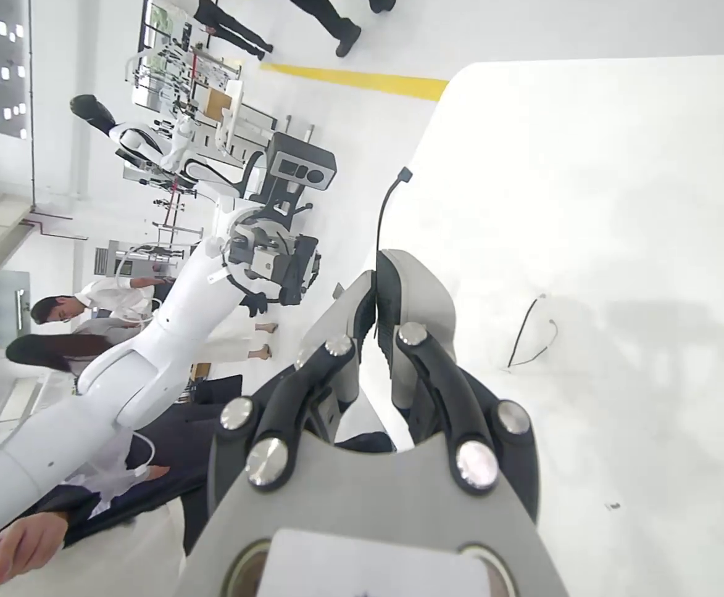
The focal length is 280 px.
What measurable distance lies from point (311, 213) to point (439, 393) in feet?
7.97

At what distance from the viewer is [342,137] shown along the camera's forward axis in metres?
2.03

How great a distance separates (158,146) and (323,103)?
142.1 centimetres

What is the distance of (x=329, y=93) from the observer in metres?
2.24

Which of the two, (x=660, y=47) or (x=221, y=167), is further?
(x=221, y=167)

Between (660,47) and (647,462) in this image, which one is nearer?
(647,462)

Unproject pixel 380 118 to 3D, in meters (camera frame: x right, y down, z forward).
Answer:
(0.124, -1.192, 1.665)

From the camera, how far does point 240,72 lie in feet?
15.59

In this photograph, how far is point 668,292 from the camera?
23.2cm

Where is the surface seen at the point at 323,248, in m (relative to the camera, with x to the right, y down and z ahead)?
(-0.287, -0.399, 2.115)

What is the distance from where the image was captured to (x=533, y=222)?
318 mm

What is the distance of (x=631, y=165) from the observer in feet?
0.82

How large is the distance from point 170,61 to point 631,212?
6565 mm

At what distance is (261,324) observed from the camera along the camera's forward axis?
285.9cm

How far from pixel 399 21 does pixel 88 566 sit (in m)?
2.60

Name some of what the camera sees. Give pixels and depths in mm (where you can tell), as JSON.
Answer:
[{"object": "white table", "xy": [574, 179], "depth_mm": 286}, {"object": "black zip tie", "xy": [382, 215]}]

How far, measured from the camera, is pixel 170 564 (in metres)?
0.67

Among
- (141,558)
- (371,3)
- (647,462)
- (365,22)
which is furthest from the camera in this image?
(365,22)
